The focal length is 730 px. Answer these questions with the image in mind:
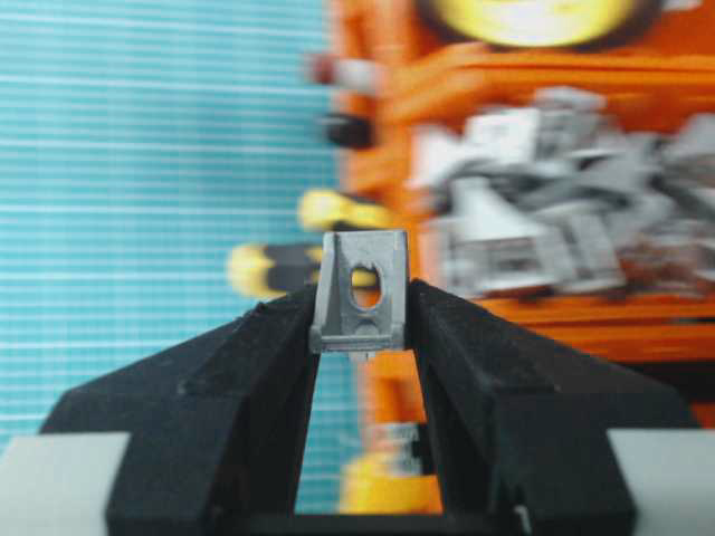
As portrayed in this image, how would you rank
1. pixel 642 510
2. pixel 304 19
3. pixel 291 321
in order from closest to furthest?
pixel 642 510, pixel 291 321, pixel 304 19

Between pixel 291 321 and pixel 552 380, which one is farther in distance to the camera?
pixel 291 321

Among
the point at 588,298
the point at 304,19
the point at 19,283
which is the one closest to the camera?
the point at 588,298

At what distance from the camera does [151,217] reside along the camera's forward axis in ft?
1.757

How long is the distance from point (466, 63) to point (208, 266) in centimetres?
30.3

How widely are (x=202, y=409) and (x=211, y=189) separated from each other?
0.479 m

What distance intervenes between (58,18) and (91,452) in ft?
1.776

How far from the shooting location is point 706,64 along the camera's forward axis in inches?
11.94

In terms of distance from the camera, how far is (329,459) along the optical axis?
0.531 m

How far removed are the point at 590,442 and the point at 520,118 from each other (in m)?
0.236

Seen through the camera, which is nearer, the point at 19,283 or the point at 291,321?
the point at 291,321

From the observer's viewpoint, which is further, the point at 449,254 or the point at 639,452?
the point at 449,254

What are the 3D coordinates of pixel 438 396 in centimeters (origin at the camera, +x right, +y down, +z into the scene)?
(1.6, 2.1, 13.2)

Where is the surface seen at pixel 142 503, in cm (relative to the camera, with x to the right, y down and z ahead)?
(-2.2, 2.4, 7.7)

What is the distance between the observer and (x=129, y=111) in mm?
542

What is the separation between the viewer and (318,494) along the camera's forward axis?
526 mm

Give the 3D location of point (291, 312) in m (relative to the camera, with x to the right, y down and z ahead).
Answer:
(-0.011, 0.006, 0.129)

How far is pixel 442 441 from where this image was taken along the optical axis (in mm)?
128

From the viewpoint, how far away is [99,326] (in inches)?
20.36

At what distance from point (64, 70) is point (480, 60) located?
1.210 feet

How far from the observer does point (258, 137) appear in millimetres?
560

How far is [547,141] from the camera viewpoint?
0.306 meters

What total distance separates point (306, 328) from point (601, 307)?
17.8cm
